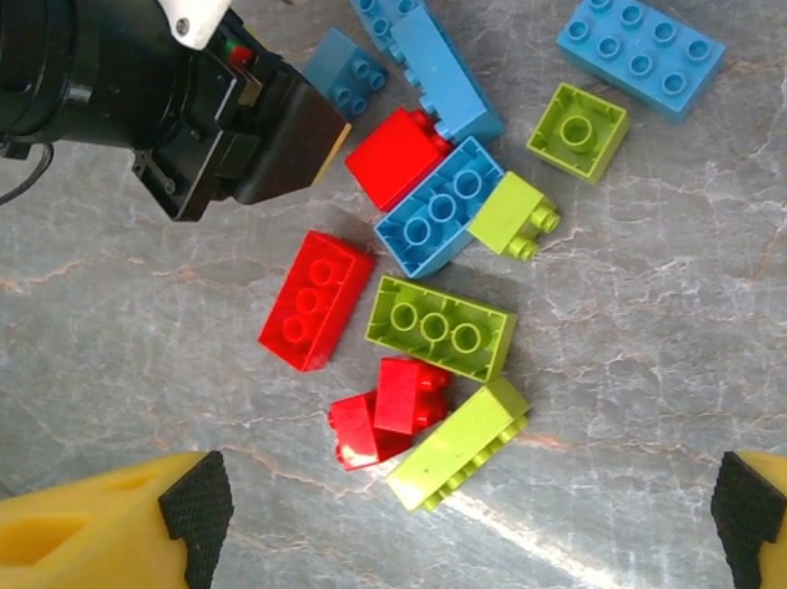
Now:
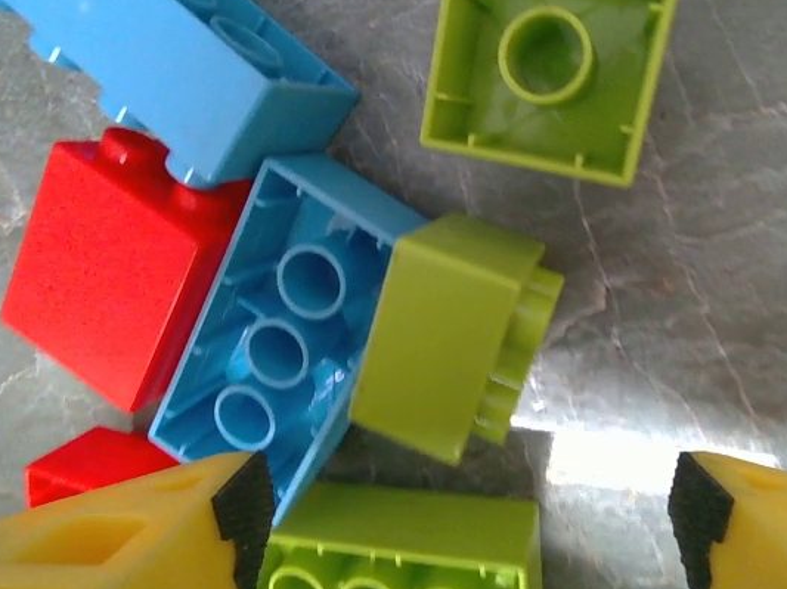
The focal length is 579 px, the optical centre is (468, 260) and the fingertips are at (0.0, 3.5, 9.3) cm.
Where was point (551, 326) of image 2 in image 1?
[548, 240]
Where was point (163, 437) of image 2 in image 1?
[379, 230]
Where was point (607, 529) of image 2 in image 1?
[542, 340]
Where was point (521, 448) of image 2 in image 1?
[518, 293]
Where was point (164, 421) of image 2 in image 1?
[383, 224]
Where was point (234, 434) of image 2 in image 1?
[409, 237]
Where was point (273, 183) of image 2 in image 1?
[469, 145]
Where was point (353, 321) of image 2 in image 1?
[475, 206]
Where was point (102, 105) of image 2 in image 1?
[422, 100]
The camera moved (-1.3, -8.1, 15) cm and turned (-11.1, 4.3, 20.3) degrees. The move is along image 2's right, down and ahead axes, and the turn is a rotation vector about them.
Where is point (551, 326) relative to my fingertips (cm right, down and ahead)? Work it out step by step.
In image 1: (548, 240)
Lens distortion: small
Corrected for the turn = (548, 240) rotated by (11.1, -4.3, -20.3) degrees = (474, 109)
Shift in y = 109 − 326 = -217 px
Pixels from centre = 109 − 260 = -151 px
Depth = (focal length × move down − pixels from centre × move ahead) / shift = (579 × (-8.1) − (-151) × 15) / (-217) = (-4689.9 − (-2265)) / (-217) = -2424.9 / (-217) = 11.2 cm
Right of the camera = (x − centre x) × depth / focal length = (551 − 468) × 11.2 / 579 = 1.6 cm
Down from the camera = (y − centre y) × depth / focal length = (326 − 260) × 11.2 / 579 = 1.3 cm
Offset = (right, down, depth) − fingertips = (1.6, 1.3, 11.2) − (0.0, 3.5, 9.3) = (1.6, -2.2, 1.9) cm
Is that point where the fingertips would close? no
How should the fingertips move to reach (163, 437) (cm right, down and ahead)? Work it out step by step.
In image 1: (379, 230)
Lens distortion: small
Corrected for the turn = (379, 230) rotated by (11.1, -4.3, -20.3) degrees = (307, 158)
Shift in y = 158 − 437 = -279 px
Pixels from centre = 158 − 260 = -102 px
Depth = (focal length × move down − pixels from centre × move ahead) / shift = (579 × (-8.1) − (-102) × 15) / (-279) = (-4689.9 − (-1530)) / (-279) = -3159.9 / (-279) = 11.3 cm
Right of the camera = (x − centre x) × depth / focal length = (163 − 468) × 11.3 / 579 = -6.0 cm
Down from the camera = (y − centre y) × depth / focal length = (437 − 260) × 11.3 / 579 = 3.5 cm
Offset = (right, down, depth) − fingertips = (-6.0, 3.5, 11.3) − (0.0, 3.5, 9.3) = (-6.0, 0.0, 2.0) cm
Is that point where the fingertips would close? no
